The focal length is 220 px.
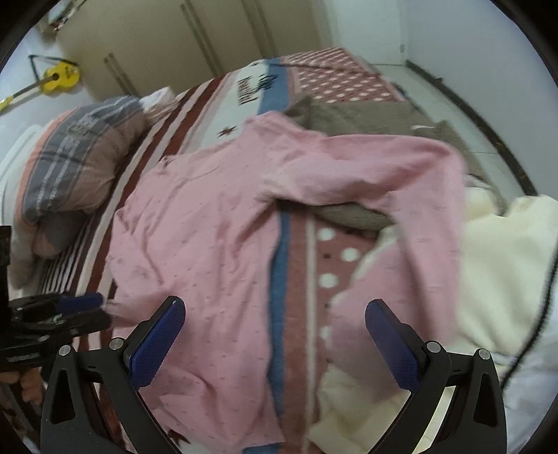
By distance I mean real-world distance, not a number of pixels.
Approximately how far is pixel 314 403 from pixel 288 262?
173 millimetres

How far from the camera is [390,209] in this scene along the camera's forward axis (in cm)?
18.9

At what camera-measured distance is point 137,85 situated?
1.24 m

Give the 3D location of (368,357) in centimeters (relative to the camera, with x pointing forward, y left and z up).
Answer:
(12.6, -6.7, -8.6)

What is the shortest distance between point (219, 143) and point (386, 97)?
1.368ft

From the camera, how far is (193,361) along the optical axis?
0.22 metres

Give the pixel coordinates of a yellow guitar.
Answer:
(59, 79)

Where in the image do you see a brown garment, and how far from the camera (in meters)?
(366, 112), 0.318 meters

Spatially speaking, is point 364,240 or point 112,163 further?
point 112,163

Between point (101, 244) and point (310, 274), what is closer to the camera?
point (310, 274)

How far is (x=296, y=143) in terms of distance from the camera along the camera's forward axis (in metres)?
0.32

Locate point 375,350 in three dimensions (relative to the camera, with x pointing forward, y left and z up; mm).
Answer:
(121, -70, -77)

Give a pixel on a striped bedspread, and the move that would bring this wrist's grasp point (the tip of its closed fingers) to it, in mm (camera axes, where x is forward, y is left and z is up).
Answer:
(296, 265), offset (131, -27, 2)

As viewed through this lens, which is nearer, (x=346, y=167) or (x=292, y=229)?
(x=346, y=167)

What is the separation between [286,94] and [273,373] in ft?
2.01

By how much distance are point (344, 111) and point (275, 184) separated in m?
0.20

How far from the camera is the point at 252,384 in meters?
0.18

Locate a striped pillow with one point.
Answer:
[77,154]

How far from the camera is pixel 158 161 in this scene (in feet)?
1.67

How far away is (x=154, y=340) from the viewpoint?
73 millimetres

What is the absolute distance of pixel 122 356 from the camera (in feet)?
0.19
